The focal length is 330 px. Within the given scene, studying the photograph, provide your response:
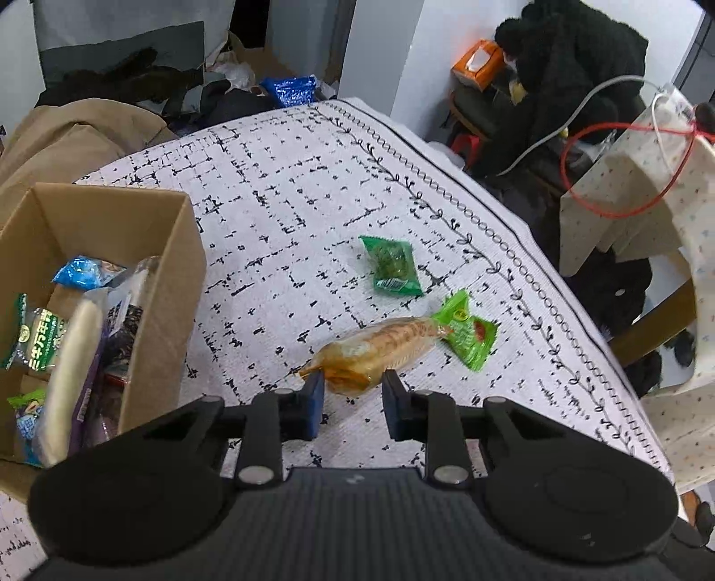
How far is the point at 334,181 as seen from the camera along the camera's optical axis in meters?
0.331

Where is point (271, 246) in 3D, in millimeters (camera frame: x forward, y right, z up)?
(274, -70, 43)

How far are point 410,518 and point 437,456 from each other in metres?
0.022

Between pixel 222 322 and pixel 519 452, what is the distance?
220mm

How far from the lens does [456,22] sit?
1.823 feet

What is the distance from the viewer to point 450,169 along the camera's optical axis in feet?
1.210

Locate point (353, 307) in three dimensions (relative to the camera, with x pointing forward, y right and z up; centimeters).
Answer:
(25.5, -0.1, -0.8)

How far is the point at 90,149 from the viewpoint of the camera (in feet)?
1.338

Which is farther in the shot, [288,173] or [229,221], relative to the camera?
[288,173]

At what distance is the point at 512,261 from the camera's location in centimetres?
30.4

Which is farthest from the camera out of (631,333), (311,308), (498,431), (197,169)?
(631,333)

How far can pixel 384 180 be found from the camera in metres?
0.343

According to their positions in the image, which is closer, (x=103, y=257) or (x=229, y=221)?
(x=103, y=257)

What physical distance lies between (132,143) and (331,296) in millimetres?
655

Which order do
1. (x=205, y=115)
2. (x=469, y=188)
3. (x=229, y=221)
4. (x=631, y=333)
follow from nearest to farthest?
1. (x=229, y=221)
2. (x=469, y=188)
3. (x=631, y=333)
4. (x=205, y=115)

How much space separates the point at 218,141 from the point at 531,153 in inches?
23.23

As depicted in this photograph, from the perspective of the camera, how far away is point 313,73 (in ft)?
3.326

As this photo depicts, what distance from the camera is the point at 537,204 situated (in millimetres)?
652

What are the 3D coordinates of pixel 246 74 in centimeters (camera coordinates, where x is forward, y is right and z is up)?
(125.2, -50.8, 105.5)

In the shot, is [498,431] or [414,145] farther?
[414,145]

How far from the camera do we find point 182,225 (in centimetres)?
17.1

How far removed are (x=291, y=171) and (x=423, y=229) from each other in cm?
15.1

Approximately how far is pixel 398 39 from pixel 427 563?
2.751 ft
